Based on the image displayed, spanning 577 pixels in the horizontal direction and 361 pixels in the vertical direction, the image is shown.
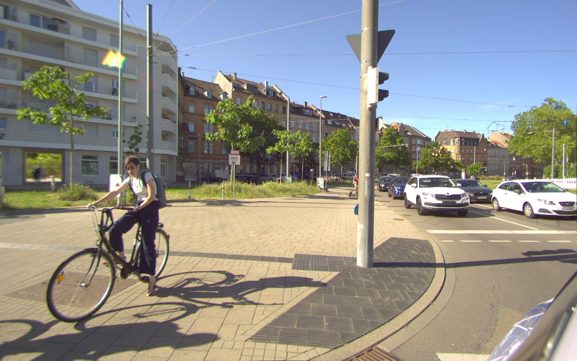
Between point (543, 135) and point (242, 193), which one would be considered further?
point (543, 135)

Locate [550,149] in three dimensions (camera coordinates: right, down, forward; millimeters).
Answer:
(52413, -5170, 58895)

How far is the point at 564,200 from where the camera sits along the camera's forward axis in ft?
34.5

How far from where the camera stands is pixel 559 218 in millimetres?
10553

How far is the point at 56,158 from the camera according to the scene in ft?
229

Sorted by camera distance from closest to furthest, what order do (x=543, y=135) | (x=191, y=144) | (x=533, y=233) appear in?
(x=533, y=233)
(x=191, y=144)
(x=543, y=135)

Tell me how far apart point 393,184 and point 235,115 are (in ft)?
41.2

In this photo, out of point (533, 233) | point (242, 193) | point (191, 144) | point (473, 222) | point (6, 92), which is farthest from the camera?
point (191, 144)

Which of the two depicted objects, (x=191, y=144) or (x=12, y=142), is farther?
(x=191, y=144)

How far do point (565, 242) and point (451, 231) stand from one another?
238 cm

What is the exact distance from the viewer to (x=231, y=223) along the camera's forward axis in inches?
333

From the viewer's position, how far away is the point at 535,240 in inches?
280

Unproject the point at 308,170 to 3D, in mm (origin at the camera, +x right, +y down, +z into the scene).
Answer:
(6299, -1630, 78506)

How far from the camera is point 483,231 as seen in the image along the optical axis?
333 inches

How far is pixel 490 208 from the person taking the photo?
46.6ft

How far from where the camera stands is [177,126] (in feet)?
141

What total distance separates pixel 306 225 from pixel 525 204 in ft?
30.8

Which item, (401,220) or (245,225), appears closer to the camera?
(245,225)

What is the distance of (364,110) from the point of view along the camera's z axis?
5.04 m

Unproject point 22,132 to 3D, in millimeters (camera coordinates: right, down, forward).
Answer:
(-26319, -4264, 29985)

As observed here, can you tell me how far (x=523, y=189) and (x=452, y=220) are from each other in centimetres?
394

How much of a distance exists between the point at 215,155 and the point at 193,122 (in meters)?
7.41

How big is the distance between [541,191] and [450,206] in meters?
3.31
